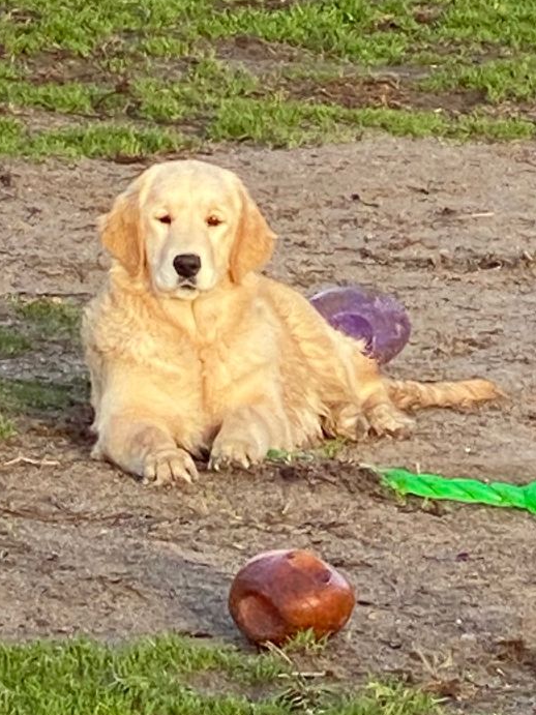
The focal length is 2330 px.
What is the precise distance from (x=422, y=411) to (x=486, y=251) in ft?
7.72

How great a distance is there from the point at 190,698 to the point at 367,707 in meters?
0.35

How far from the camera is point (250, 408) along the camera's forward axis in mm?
6896

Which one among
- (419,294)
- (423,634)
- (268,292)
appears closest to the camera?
(423,634)

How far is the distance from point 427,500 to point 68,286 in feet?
9.70

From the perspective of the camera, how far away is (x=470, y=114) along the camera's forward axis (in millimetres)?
12124

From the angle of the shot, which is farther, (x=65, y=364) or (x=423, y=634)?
(x=65, y=364)

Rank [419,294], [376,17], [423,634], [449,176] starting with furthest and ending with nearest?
[376,17] → [449,176] → [419,294] → [423,634]

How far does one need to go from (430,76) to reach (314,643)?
8.07 meters

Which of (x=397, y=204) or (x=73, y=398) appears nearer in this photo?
(x=73, y=398)

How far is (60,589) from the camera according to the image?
17.8 ft

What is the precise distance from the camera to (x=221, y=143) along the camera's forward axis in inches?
445

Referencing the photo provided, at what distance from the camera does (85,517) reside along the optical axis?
6.12 metres

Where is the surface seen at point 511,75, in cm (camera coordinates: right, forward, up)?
(133, 1274, 154)

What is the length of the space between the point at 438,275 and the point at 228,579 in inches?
157

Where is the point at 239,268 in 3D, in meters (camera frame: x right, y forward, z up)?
(-0.09, 7.01, 0.27)

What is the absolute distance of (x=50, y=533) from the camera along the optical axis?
19.4 ft

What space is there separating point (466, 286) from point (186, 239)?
267 cm

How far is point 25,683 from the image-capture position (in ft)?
15.4

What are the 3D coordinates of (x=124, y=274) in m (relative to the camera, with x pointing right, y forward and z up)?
(-0.43, 6.99, 0.25)

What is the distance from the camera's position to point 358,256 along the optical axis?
9624 millimetres

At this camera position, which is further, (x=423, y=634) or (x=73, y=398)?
(x=73, y=398)

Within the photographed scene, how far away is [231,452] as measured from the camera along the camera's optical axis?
21.7 ft
